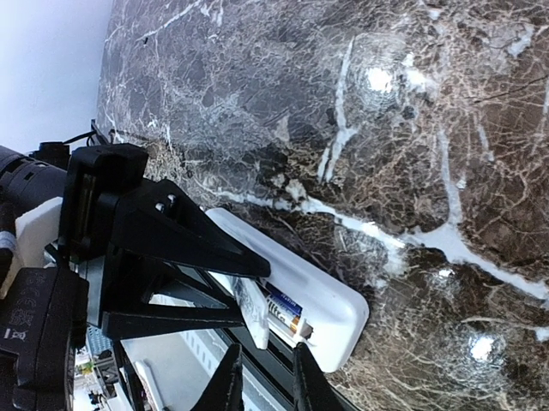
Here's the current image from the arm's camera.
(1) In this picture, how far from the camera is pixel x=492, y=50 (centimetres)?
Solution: Around 8 cm.
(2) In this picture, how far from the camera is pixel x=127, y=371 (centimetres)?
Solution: Around 58 cm.
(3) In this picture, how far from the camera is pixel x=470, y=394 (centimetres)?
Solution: Around 9 cm.
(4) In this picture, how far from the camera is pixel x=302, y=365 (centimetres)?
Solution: Around 8 cm.
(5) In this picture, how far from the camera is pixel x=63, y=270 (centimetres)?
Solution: Around 8 cm.
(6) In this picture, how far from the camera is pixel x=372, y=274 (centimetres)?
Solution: Around 13 cm.
